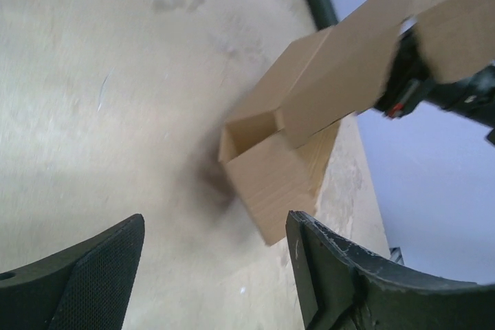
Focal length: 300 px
Question: From the camera, how far is the box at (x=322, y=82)?
Answer: 19.1 cm

Question: Is the gripper's aim off the box by no more than 3 cm? Answer yes or no.
Answer: no

